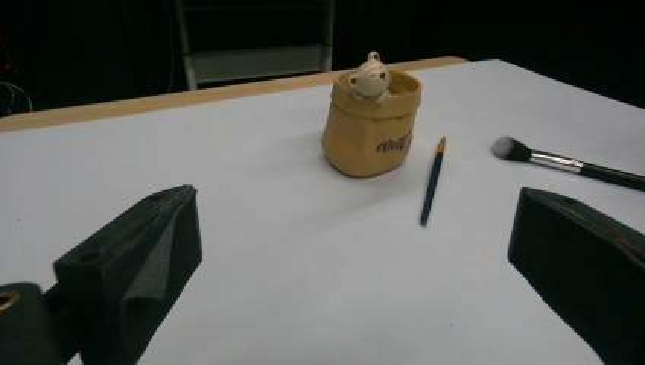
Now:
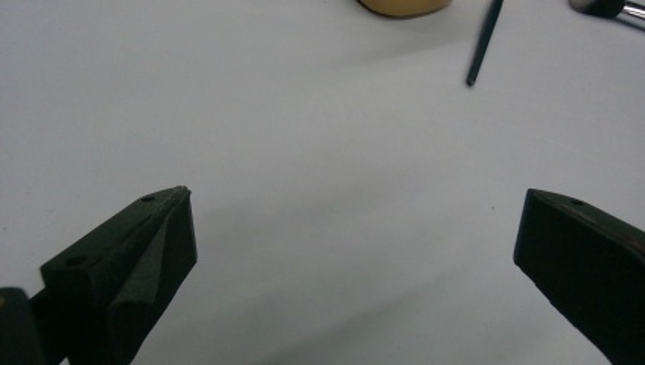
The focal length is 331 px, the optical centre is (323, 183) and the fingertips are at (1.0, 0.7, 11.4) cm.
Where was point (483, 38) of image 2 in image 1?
[430, 187]
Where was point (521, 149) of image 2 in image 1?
[469, 273]
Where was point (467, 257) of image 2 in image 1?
out of view
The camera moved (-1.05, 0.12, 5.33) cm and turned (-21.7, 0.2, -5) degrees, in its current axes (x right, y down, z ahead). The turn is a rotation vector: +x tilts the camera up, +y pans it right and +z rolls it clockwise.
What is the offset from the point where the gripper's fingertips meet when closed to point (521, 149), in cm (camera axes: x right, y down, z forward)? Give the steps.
Same point in image 1: (469, 273)
Lens distortion: small
With the camera's turn undone = (469, 273) rotated by (21.7, -0.2, 5) degrees = (460, 157)
Shift in x = 460 - 521 = -61 px
Pixels from centre = 460 - 323 = 137 px
Depth = (focal length * move right - pixels from centre * move ahead) / shift = (331 * (-1.05) - 137 * 5.33) / (-61) = (-347.55 - 730.21) / (-61) = -1077.76 / (-61) = 17.7 cm
Right of the camera = (x - centre x) * depth / focal length = (521 - 323) * 17.7 / 331 = 10.6 cm
Down from the camera = (y - centre y) * depth / focal length = (149 - 183) * 17.7 / 331 = -1.8 cm
Offset = (right, down, depth) - fingertips = (10.6, -1.8, 17.7) - (1.0, 0.7, 11.4) = (9.6, -2.5, 6.3) cm
Between the fingers? no
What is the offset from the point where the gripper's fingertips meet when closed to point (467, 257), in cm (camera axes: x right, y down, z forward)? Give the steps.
Same point in image 1: out of view, so can't triangulate
Depth by eye: about 13.8 cm
Right of the camera = (x - centre x) * depth / focal length = (467 - 323) * 13.8 / 331 = 6.0 cm
Down from the camera = (y - centre y) * depth / focal length = (257 - 183) * 13.8 / 331 = 3.1 cm
Offset = (right, down, depth) - fingertips = (6.0, 3.1, 13.8) - (1.0, 0.7, 11.4) = (5.0, 2.4, 2.4) cm
Between the fingers? no
